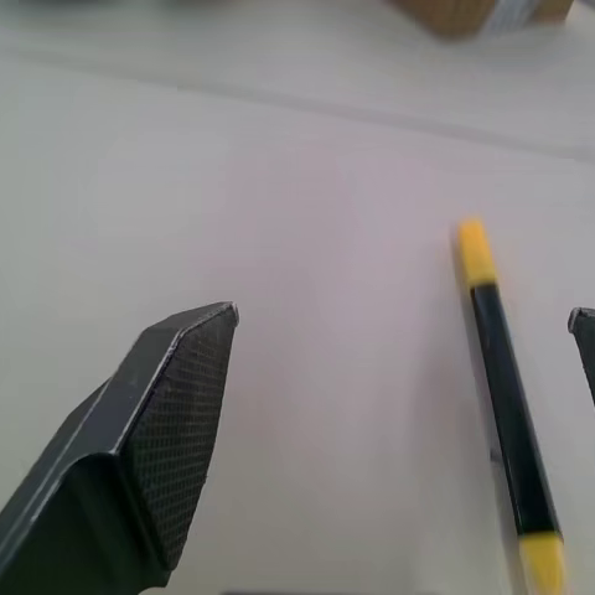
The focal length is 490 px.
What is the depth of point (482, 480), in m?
0.14
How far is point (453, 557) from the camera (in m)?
0.13
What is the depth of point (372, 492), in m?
0.14
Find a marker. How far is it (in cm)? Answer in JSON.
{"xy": [538, 533], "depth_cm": 13.2}
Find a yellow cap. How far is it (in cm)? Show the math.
Location: (472, 241)
Opposite edges: (460, 256), (490, 249)
Apparent size = √((490 − 460)² + (256 − 249)²) = 31 px
Real size ≈ 1.2 cm
Depth = focal length × real size / apparent size = 490 × 1.2 / 31 = 19.0 cm
